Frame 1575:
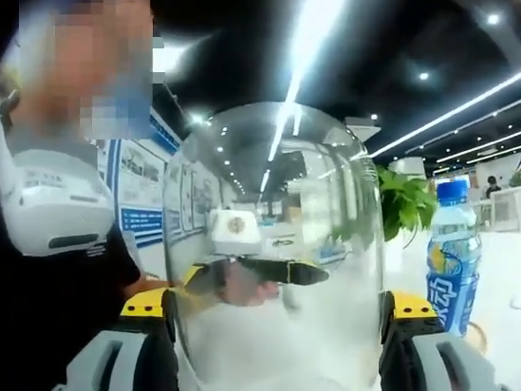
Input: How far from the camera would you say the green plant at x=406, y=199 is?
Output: 0.39 m
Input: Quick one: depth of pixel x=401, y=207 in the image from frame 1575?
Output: 0.40 m
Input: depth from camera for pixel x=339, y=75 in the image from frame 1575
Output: 2.33 m
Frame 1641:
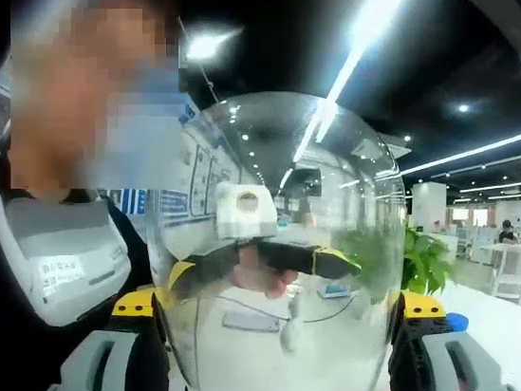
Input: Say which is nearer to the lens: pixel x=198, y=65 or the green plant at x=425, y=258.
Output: The green plant at x=425, y=258
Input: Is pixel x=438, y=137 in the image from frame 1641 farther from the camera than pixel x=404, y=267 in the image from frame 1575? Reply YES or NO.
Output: YES
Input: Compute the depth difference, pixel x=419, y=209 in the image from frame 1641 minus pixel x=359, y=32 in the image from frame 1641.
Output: 3.02 m
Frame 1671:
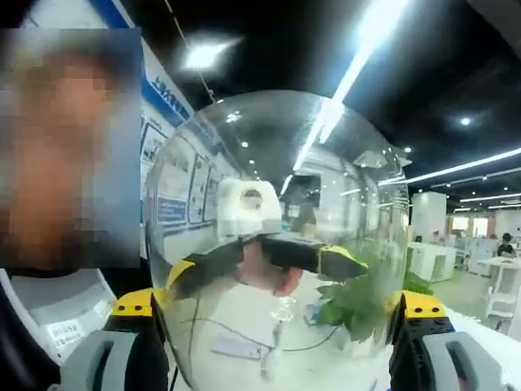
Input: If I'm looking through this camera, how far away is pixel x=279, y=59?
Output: 1.95 m
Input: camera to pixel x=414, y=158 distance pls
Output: 3.12 m
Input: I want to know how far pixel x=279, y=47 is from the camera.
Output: 1.76 m
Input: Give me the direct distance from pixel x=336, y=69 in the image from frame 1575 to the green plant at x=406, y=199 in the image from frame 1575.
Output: 2.64 m
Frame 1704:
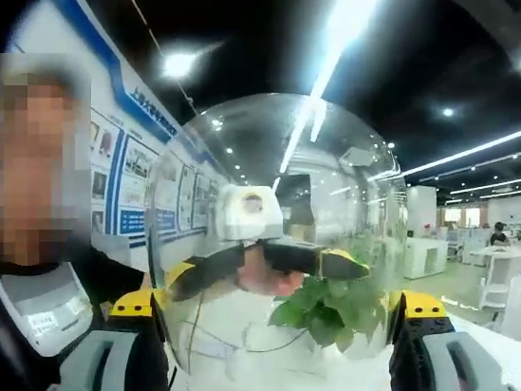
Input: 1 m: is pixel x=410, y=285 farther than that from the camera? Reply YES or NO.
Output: YES
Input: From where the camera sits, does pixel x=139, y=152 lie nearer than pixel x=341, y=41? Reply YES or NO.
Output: NO
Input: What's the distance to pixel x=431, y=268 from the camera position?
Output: 2.76 m
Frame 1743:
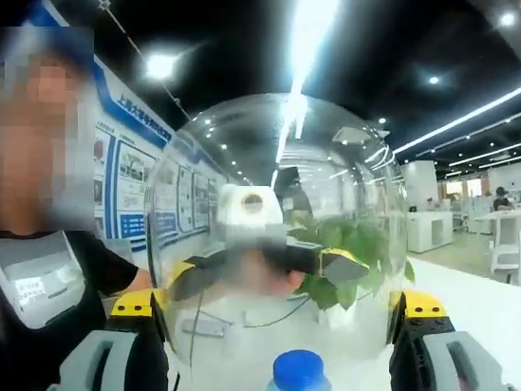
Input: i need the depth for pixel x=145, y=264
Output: 2.01 m
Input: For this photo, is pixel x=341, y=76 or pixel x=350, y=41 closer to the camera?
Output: Pixel x=350, y=41
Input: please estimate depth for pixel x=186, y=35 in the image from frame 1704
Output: 1.56 m
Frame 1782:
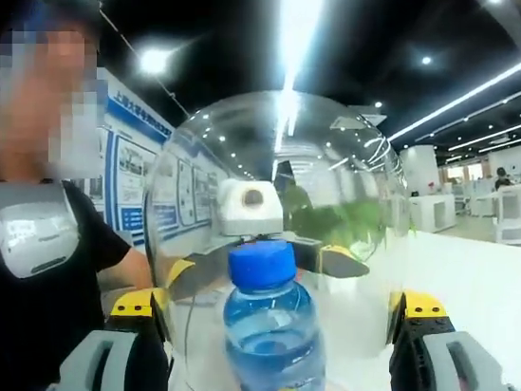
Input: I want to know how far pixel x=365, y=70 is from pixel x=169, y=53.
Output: 2.67 m
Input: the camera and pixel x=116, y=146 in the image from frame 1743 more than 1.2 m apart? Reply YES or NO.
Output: YES
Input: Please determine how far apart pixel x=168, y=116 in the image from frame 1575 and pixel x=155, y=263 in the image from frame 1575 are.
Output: 2.27 m
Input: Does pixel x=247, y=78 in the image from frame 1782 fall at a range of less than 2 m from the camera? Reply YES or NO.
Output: NO
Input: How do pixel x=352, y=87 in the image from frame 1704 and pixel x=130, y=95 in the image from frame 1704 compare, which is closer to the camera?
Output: Pixel x=130, y=95 in the image from frame 1704
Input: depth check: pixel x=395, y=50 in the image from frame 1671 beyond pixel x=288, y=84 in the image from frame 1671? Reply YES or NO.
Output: NO
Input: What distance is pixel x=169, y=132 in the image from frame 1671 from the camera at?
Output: 2.25 m
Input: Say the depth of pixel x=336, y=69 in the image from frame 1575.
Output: 2.23 m
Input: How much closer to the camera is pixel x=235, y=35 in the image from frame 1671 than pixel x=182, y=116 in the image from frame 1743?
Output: 1.57 m
